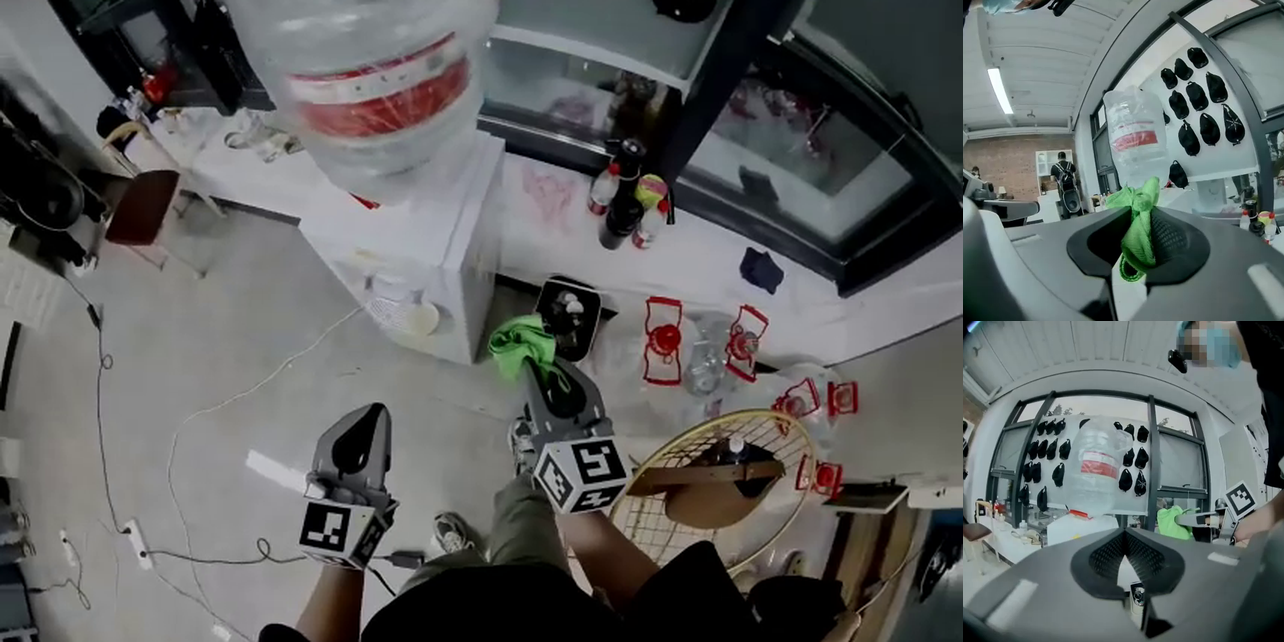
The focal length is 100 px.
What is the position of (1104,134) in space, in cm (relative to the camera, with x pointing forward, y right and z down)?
(205.4, -39.3, -50.8)

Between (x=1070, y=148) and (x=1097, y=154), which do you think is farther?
(x=1070, y=148)

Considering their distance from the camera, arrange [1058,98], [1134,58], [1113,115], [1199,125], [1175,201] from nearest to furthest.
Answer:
1. [1175,201]
2. [1113,115]
3. [1199,125]
4. [1134,58]
5. [1058,98]

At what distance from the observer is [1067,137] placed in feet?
10.941

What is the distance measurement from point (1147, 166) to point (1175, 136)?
2.202 ft

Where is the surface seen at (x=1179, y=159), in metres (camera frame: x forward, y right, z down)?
(0.861, 0.507, -0.009)

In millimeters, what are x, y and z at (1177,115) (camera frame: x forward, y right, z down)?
(797, 471, -395)

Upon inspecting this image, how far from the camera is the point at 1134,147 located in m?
0.391

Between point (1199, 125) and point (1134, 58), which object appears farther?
point (1134, 58)

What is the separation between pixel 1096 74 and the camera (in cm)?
147.2

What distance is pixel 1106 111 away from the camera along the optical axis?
0.496m

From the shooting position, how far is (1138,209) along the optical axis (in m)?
0.096

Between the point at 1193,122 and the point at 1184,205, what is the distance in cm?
66.9

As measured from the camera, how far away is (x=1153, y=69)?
0.962m

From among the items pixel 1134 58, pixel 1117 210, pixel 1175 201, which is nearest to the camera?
pixel 1117 210

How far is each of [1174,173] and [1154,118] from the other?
605 millimetres

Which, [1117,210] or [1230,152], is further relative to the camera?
[1230,152]

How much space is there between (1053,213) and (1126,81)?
3143 millimetres

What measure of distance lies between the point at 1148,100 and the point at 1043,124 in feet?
12.195

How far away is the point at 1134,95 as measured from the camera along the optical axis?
34.8 cm

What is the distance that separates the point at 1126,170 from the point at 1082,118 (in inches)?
106.05

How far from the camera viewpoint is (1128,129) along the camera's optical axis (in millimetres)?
402

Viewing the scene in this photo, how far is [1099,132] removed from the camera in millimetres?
2168
